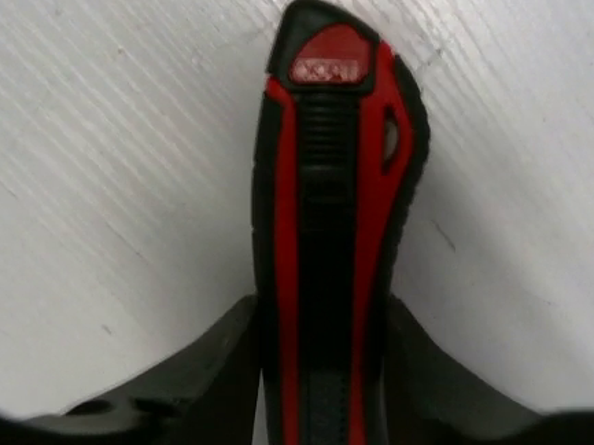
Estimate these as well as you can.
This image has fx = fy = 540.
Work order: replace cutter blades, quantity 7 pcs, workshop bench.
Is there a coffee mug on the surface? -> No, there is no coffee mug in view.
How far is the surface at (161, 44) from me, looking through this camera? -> 132 millimeters.
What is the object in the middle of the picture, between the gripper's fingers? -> A utility knife
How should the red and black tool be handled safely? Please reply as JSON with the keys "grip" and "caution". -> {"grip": "Hold it firmly around the handle, away from the blade end", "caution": "Keep the blade retracted while moving it"}
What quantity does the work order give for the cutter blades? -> The work order gives a quantity of 7 pcs.
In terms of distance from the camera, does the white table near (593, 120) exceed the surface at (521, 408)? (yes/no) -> Yes.
